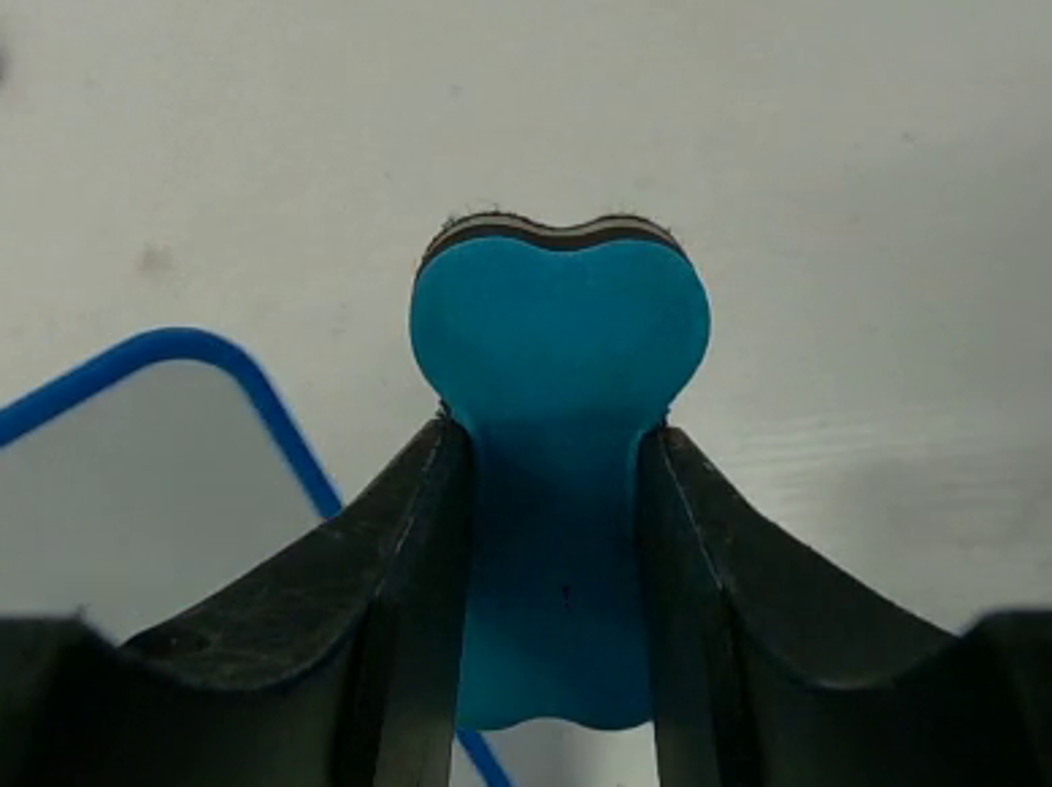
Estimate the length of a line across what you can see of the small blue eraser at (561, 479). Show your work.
Real size ≈ 6.8 cm
Endpoints: (561, 231), (561, 718)
Apparent size = 718 - 231 = 487 px
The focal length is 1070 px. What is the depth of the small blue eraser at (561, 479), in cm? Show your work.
Depth = focal length * real size / apparent size = 1070 * 6.8 / 487 = 14.9 cm
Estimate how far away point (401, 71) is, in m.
0.397
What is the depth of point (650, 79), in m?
0.355
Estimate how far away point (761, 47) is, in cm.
34.3
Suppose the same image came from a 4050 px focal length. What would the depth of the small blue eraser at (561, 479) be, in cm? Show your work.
Depth = focal length * real size / apparent size = 4050 * 6.8 / 487 = 56.6 cm
